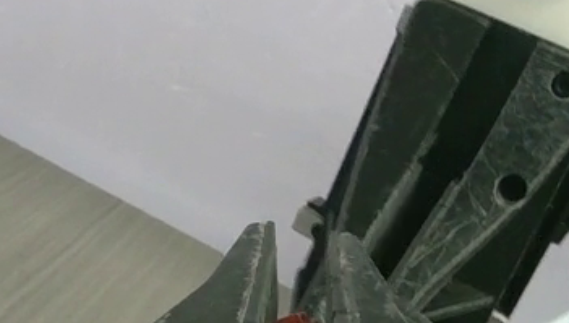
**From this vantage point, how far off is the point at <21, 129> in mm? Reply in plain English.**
Its depth is about 814 mm.

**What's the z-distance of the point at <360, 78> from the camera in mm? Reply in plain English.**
About 707 mm.

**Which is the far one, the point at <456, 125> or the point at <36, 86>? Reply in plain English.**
The point at <36, 86> lies farther out.

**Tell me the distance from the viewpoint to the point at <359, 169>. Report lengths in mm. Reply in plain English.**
Estimated at 194 mm.

